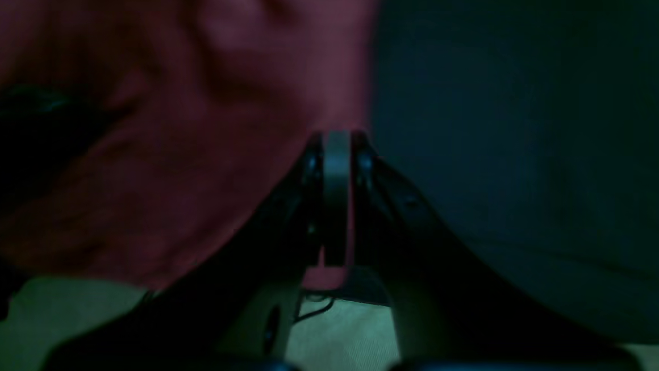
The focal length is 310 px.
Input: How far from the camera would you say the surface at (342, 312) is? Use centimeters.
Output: 102.4 centimeters
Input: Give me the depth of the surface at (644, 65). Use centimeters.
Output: 18.5 centimeters
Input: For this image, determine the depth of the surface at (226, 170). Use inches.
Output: 7.8 inches
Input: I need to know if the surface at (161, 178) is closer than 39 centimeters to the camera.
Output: Yes
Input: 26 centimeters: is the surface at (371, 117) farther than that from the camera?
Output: No
